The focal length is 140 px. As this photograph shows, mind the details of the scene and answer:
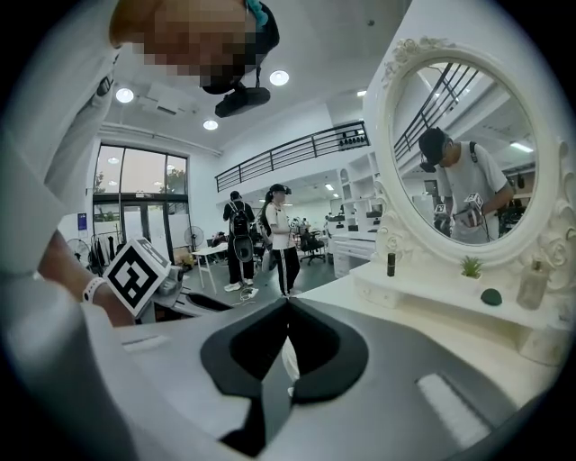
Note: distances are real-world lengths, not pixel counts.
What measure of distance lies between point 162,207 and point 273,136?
466.7cm

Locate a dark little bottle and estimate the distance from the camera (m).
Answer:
[391,264], 0.363 m

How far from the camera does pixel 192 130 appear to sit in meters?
3.88

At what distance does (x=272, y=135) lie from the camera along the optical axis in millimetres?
4331

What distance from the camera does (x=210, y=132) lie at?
4308 millimetres

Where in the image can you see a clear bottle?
(533, 287)

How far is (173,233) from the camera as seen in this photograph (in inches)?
158.07

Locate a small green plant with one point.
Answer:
(471,267)

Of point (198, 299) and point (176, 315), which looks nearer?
point (176, 315)

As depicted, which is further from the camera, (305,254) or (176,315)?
(305,254)

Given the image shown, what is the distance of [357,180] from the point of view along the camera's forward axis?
6.465ft

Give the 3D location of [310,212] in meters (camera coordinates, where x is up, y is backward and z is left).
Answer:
(0.639, -5.107, -0.934)

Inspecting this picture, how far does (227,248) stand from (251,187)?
304.7 cm

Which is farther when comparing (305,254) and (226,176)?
(226,176)

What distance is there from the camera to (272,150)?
4.34 m

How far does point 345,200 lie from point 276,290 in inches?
78.41

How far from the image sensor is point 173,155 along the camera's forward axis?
4107 mm

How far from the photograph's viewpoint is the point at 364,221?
2137 mm

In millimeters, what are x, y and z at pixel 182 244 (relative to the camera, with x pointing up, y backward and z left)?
(-539, -4260, 3765)

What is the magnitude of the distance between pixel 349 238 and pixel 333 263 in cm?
133.2
